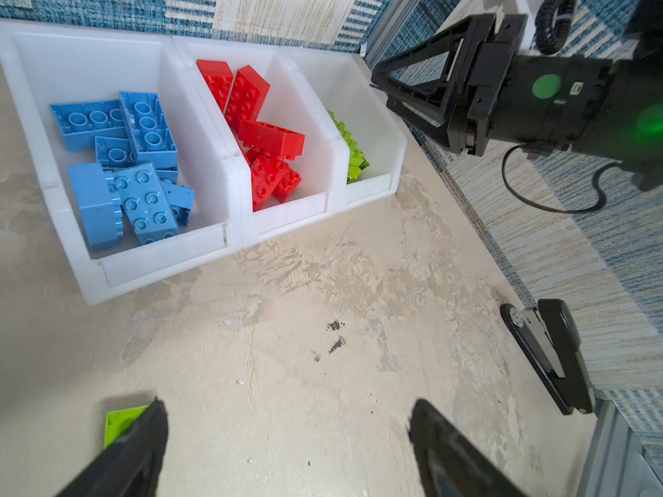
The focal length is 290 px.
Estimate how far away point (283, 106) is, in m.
0.33
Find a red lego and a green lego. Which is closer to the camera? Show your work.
Red lego: at (249, 91), depth ≈ 29.9 cm
Green lego: at (120, 418), depth ≈ 19.0 cm
Depths: 19.0 < 29.9
Closer: green lego
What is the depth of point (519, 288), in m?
0.52
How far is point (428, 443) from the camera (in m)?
0.08
